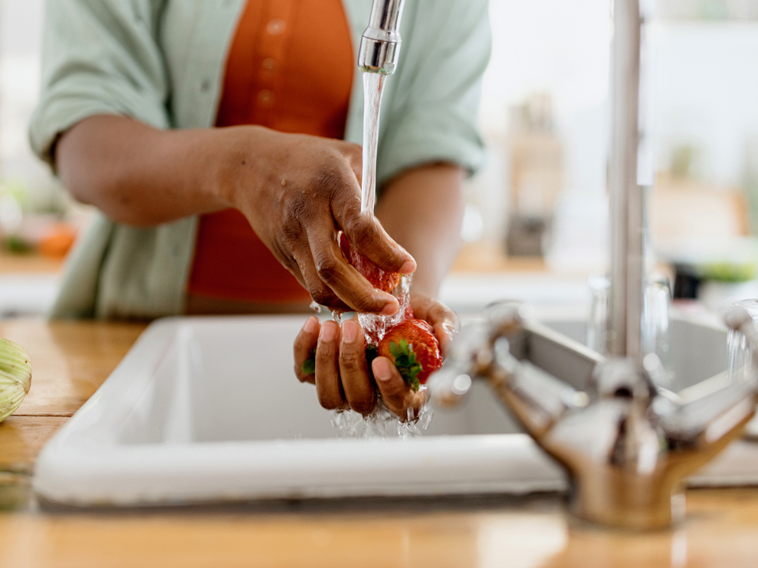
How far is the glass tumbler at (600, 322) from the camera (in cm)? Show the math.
Edge pixels: (657, 273), (657, 385)
Physical size ≈ 12.1 cm
Size in the image = 385 - 273 = 112 px
Focal length ≈ 790 px
Distance = focal length * physical size / size in the image = 790 * 12.1 / 112 = 85.3 cm
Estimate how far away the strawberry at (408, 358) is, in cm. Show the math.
Edge pixels: (391, 327), (434, 371)
Physical size ≈ 5.0 cm
Size in the image = sqrt((434 - 391)^2 + (371 - 327)^2) = 62 px
Distance = focal length * physical size / size in the image = 790 * 5.0 / 62 = 63.7 cm
